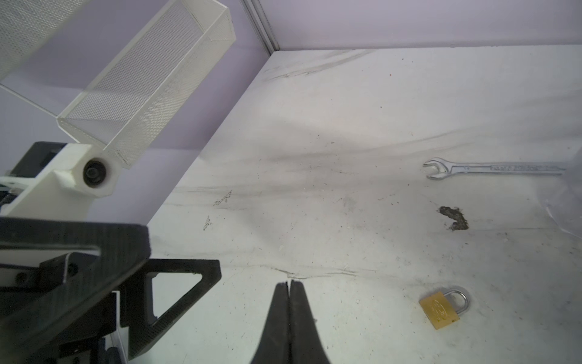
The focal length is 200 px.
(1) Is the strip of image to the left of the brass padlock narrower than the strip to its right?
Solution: no
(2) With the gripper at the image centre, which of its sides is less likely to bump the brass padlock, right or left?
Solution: left
